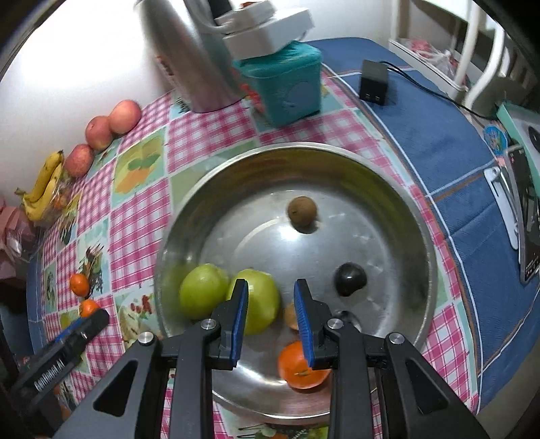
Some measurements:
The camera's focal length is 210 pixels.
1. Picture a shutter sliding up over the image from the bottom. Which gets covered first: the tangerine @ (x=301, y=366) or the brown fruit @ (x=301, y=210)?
the tangerine
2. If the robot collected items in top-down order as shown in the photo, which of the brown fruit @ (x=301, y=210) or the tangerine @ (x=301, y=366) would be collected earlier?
the brown fruit
